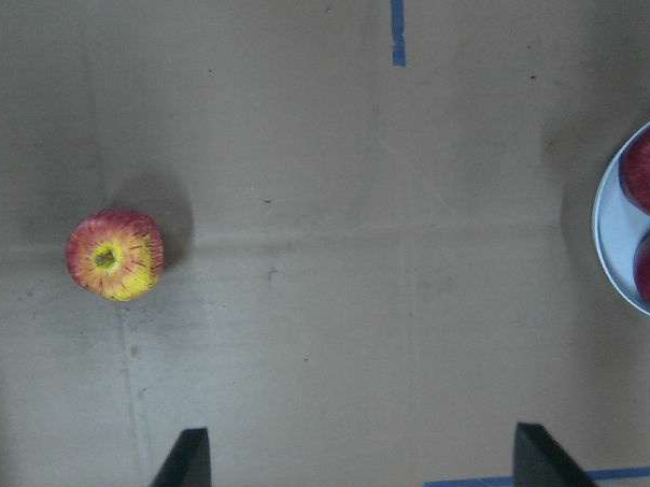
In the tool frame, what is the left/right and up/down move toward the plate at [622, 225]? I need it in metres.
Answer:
Shift 0.236 m right and 0.060 m up.
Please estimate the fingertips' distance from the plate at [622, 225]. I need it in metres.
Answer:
About 0.358 m from the plate at [622, 225].
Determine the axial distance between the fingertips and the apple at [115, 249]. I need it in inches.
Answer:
Around 8.0 in forward.
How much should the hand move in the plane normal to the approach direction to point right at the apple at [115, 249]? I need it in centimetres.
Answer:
Shift 16.2 cm left and 4.4 cm up.
